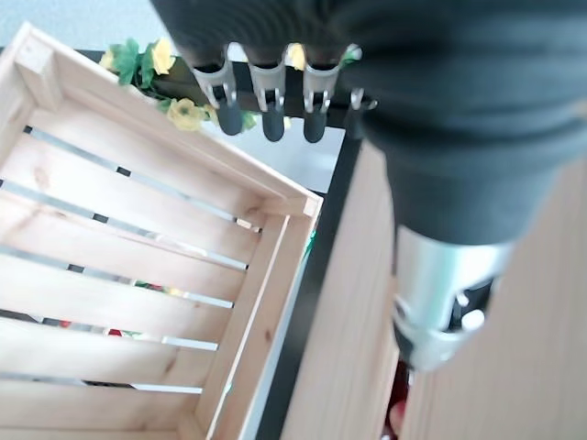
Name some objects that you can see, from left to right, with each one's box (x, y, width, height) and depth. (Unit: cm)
1. wooden slatted crate: [0, 26, 321, 414]; 37.2 cm
2. yellow flower garland: [99, 49, 18, 23]; 26.1 cm
3. yellow flower garland: [166, 98, 39, 33]; 28.9 cm
4. red object: [385, 361, 24, 79]; 12.0 cm

